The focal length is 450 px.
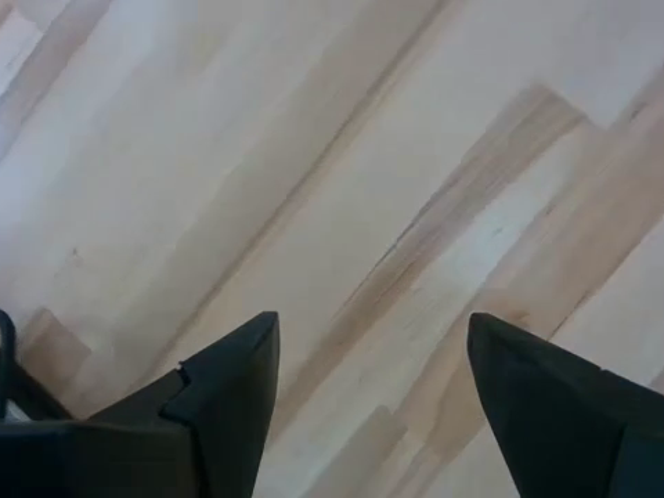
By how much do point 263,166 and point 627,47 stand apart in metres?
0.18

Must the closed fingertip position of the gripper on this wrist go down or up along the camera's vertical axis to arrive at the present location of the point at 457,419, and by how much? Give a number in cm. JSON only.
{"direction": "down", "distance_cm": 6.4}

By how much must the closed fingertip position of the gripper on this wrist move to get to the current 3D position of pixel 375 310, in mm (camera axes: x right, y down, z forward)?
(11, 10, 110)

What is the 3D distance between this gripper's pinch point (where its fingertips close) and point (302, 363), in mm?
122

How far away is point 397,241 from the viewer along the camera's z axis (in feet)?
0.71

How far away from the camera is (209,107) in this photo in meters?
0.22

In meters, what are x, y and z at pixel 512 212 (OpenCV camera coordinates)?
(0.086, -0.018, 0.213)

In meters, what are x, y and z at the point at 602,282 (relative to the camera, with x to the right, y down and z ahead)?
(0.129, 0.016, 0.211)

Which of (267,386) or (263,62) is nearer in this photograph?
(267,386)

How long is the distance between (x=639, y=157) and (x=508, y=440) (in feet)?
0.60

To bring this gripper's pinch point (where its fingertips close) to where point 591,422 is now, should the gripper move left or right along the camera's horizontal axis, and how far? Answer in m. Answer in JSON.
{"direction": "right", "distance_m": 0.026}

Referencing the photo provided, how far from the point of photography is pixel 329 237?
22.0cm

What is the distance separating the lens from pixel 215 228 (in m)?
0.23

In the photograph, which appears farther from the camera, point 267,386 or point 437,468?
point 437,468

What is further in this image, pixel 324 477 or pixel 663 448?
pixel 324 477

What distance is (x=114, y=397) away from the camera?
230 millimetres

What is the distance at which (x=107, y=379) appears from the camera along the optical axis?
0.756 feet

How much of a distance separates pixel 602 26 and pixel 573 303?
0.429 ft

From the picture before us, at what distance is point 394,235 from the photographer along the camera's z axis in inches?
8.57

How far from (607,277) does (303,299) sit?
146 millimetres

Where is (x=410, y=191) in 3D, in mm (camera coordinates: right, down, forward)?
(38, -28, 217)

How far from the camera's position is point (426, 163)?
216mm

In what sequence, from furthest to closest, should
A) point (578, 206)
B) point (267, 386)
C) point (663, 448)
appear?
point (578, 206) > point (267, 386) > point (663, 448)

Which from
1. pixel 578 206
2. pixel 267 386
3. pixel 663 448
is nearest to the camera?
pixel 663 448

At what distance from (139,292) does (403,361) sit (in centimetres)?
13.8

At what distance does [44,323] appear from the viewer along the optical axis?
0.23m
